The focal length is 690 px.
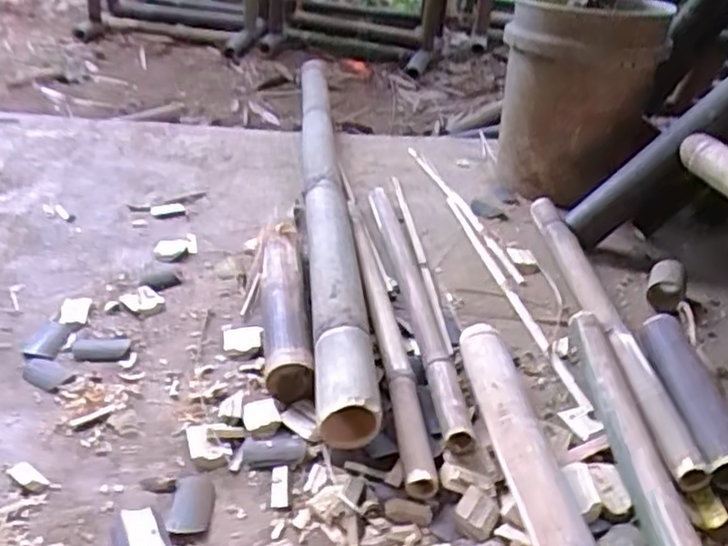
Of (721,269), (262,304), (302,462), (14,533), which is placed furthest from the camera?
(721,269)

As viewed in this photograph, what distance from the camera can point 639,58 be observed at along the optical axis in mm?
1189

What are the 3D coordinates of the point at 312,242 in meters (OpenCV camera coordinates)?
(-0.076, -0.045, 1.010)

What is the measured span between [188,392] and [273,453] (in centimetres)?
14.3

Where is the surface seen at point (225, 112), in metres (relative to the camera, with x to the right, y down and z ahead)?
(-0.434, -0.503, 2.136)

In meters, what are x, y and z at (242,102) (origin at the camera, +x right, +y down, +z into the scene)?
(-0.379, -0.532, 2.129)

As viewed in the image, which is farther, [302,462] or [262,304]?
[262,304]

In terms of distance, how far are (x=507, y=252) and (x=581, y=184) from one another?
0.260 metres

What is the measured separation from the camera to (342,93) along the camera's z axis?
2.208 m

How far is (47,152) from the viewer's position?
141.0cm

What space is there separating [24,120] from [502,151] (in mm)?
1047

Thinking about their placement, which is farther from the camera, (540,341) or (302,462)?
(540,341)

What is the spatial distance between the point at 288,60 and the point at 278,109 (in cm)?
20.9

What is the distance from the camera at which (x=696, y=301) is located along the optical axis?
1.052 metres

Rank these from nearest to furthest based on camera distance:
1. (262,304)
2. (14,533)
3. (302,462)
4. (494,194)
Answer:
(14,533)
(302,462)
(262,304)
(494,194)

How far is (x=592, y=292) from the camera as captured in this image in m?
1.042

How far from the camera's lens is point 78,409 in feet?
2.560

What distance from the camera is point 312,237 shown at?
1021mm

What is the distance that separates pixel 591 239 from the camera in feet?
3.805

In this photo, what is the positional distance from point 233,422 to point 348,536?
193 mm

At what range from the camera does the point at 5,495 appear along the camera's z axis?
0.674 metres

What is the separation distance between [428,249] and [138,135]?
0.739m

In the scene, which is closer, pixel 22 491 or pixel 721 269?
pixel 22 491
